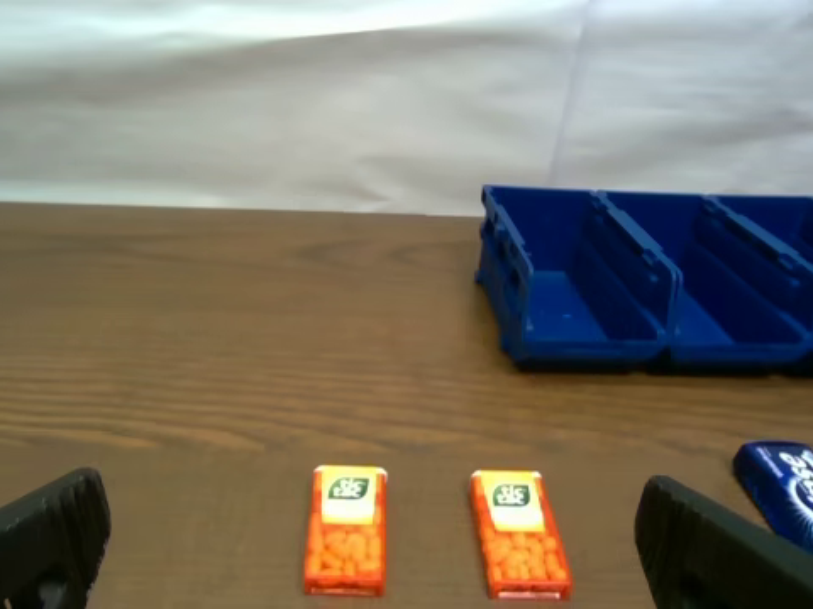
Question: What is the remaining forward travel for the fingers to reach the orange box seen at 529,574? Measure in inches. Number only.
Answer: 4.0

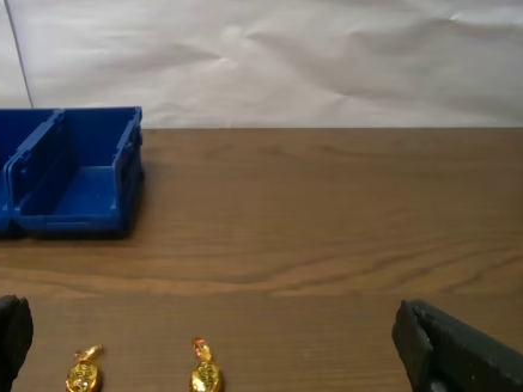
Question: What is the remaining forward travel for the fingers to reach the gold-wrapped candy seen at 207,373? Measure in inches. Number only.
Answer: 3.4

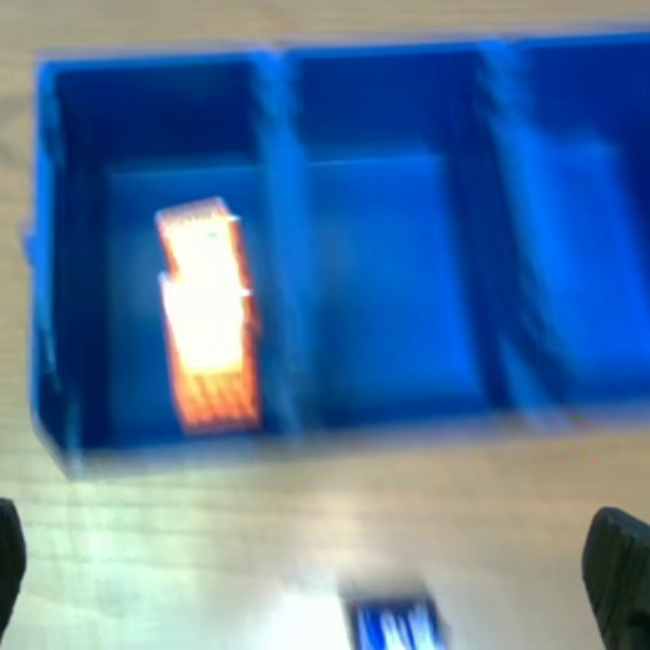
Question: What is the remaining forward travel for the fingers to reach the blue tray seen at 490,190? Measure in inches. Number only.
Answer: 7.9

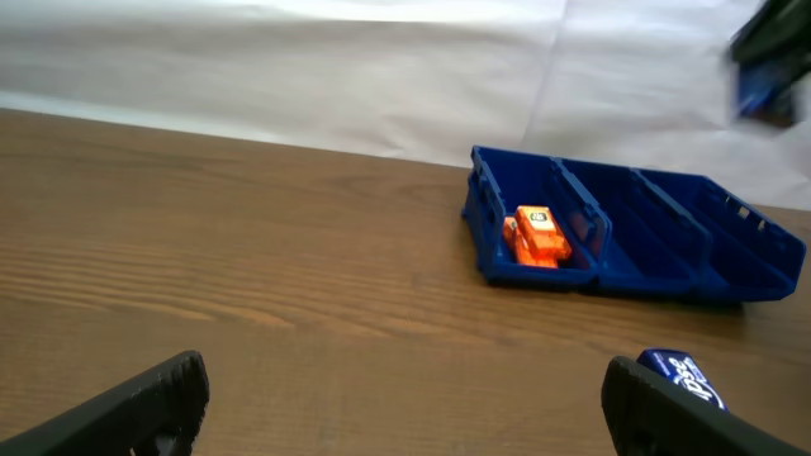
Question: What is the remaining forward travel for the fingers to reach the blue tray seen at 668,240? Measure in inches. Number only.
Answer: 12.2

